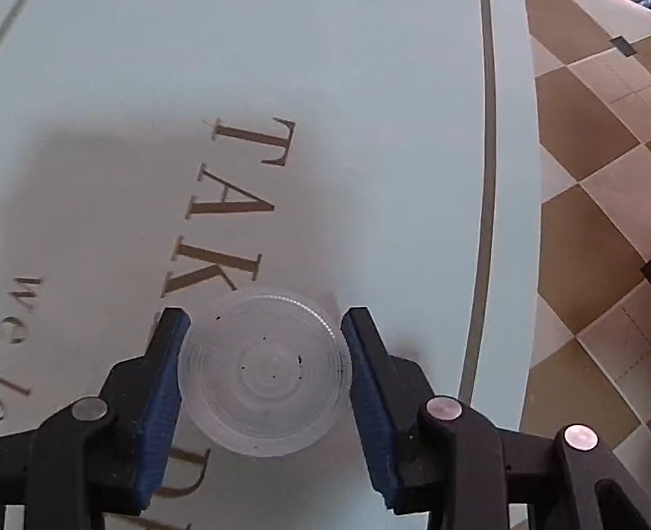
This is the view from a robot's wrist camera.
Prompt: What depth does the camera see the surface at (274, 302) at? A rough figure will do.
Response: 14 cm.

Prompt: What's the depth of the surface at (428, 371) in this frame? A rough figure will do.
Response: 14 cm.

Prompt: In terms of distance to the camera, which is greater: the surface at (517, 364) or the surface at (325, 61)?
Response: The surface at (325, 61).

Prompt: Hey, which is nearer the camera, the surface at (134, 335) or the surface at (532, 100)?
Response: The surface at (134, 335).

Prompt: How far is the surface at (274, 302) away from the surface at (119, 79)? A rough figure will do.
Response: 11 cm.

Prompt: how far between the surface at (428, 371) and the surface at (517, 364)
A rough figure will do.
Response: 3 cm.

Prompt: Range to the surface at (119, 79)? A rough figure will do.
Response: 16 cm.

